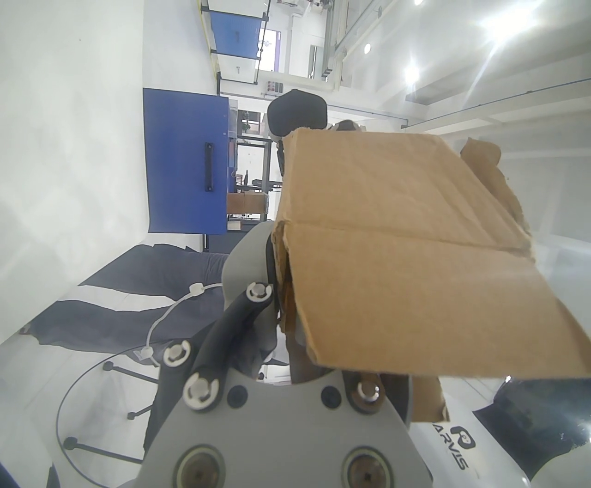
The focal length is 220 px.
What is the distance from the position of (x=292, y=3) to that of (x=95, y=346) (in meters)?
7.779

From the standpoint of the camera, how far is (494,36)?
354.0cm

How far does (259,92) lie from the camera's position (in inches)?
237.38

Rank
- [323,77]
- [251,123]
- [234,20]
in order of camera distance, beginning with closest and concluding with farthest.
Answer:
[234,20] → [323,77] → [251,123]

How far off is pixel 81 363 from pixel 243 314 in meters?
1.793

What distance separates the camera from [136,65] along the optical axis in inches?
17.41

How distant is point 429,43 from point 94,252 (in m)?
6.832

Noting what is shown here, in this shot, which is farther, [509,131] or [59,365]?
[509,131]

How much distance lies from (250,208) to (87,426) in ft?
5.393

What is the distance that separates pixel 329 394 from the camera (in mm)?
60

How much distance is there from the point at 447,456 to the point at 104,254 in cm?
59.6

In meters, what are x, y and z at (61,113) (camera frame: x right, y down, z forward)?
(-0.288, -0.166, 0.257)

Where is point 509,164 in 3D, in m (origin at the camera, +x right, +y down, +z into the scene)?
(5.027, -1.794, 4.648)

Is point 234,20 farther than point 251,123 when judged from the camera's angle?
No

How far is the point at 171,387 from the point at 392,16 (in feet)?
23.094

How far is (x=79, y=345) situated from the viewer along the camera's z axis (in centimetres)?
73.3

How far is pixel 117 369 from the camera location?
1.436 m

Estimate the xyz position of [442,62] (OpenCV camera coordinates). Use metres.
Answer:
(3.442, -4.031, 4.557)

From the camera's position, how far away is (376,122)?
640.3 centimetres

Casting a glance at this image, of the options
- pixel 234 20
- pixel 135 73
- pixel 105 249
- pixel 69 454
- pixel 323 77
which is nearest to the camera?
pixel 105 249

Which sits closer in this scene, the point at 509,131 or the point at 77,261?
the point at 77,261

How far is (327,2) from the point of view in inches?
204.14

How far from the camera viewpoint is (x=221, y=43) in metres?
4.330
